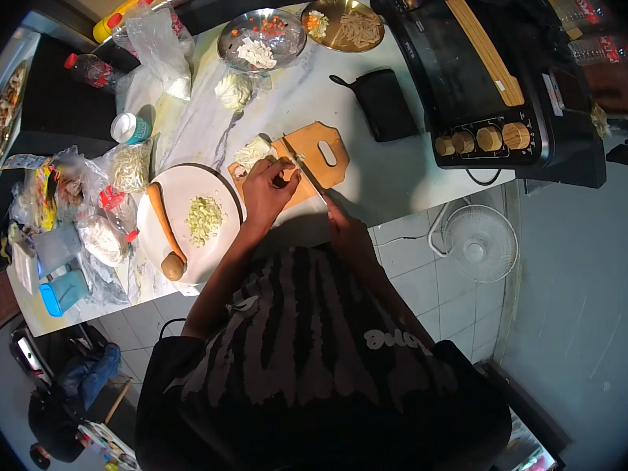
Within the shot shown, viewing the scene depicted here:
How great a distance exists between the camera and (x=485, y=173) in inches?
20.62

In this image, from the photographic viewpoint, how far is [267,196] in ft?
1.37

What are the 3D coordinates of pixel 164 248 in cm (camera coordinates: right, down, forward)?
(-34.0, 2.7, 47.2)

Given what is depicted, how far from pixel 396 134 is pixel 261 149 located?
28.8cm

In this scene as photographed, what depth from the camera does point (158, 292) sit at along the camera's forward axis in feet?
1.66

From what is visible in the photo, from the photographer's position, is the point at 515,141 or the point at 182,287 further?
the point at 182,287

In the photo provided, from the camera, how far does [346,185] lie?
0.50 meters

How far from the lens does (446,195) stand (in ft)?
1.74

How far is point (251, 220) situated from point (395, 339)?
0.32m

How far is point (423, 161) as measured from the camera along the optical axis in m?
0.50

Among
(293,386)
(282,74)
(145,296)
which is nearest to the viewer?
(293,386)

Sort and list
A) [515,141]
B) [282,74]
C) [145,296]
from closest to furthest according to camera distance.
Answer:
[515,141] → [282,74] → [145,296]

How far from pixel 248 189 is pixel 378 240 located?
3.974 feet

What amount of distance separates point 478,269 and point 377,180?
1.08 metres

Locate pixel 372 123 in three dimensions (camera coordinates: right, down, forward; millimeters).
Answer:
(122, -240, 466)

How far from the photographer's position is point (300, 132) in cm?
45.7

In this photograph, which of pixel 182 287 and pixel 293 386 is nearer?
pixel 293 386

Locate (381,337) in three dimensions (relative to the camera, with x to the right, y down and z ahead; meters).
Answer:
(0.074, 0.112, 0.242)

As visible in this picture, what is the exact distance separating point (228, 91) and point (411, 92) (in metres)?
0.40

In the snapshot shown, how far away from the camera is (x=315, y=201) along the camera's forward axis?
0.50 m

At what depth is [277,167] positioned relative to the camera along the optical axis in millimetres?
418

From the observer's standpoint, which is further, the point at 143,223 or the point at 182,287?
the point at 182,287

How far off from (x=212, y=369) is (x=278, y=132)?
1.424ft
